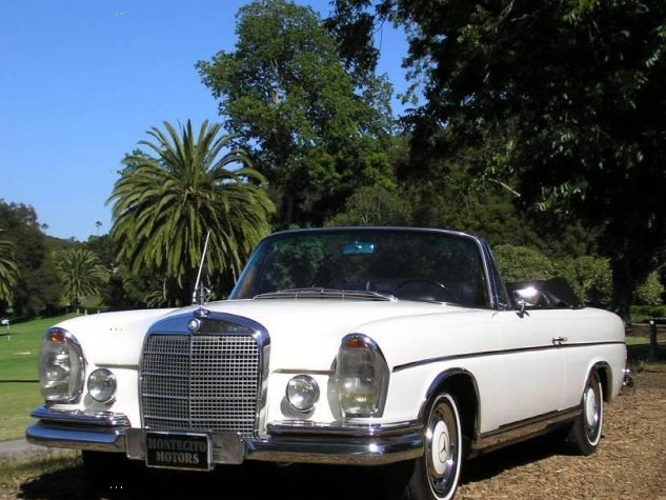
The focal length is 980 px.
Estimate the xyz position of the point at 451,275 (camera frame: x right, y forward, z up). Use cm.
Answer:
(83, 688, -18)

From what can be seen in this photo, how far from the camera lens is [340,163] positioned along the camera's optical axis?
63335 mm

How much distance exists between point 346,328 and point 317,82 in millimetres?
57128

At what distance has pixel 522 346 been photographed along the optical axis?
6853 millimetres

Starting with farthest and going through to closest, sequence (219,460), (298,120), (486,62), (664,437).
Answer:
(298,120) → (486,62) → (664,437) → (219,460)

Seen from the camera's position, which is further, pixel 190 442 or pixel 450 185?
pixel 450 185

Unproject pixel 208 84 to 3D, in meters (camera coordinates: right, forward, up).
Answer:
(-7.82, 62.02, 10.40)

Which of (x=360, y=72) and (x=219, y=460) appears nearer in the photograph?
(x=219, y=460)

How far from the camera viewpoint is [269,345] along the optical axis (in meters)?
5.34

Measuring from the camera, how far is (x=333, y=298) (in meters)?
6.39

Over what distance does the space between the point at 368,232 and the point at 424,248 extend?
1.35 feet

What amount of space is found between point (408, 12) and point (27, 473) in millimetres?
12103

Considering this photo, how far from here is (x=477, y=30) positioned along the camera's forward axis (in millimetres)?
15539

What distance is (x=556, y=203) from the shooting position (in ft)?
50.3

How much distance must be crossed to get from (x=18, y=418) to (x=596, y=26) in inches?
530

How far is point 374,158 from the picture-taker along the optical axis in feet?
205

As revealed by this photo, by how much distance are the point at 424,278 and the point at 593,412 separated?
259cm

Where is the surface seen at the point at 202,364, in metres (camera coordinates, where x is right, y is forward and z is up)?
(-0.72, 5.43, -0.64)

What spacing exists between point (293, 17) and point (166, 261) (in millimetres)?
21049

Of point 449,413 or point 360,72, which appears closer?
point 449,413

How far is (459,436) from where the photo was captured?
234 inches

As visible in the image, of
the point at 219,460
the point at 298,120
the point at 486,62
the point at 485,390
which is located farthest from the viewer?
the point at 298,120

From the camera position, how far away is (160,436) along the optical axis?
539 centimetres
